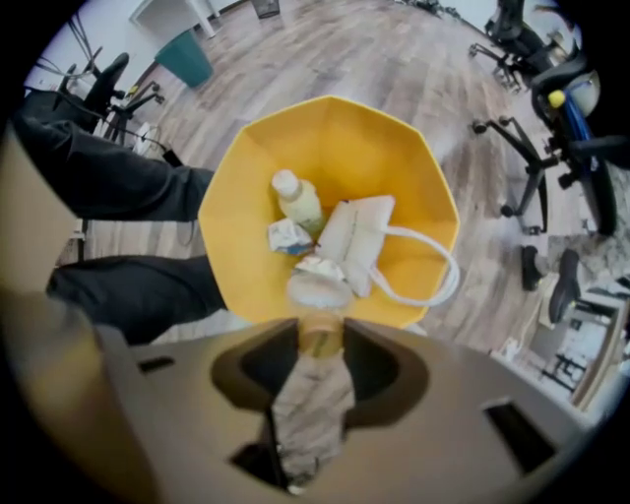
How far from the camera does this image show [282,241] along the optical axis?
20.1cm

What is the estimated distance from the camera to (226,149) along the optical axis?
39.4 centimetres

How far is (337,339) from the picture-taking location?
3.68 inches

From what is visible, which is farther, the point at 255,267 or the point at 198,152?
the point at 198,152

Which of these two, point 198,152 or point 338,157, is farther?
point 198,152

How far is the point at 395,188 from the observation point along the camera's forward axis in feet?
0.539

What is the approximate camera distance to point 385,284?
14.2 centimetres

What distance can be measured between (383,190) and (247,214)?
0.576ft

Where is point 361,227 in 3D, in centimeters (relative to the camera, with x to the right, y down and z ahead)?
(5.6, -2.4, 18.8)

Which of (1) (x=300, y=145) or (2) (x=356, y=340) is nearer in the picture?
(2) (x=356, y=340)

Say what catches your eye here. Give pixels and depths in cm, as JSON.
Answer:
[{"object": "yellow bin", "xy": [394, 168], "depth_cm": 14.9}]

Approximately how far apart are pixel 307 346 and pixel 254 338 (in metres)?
0.044

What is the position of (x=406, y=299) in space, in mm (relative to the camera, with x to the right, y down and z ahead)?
(77, 47, 115)

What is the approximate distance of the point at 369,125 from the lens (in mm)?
119

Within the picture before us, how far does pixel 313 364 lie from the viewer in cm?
41.5

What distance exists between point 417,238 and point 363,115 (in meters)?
0.128

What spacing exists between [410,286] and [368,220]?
0.090 meters

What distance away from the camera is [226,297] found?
0.108 m
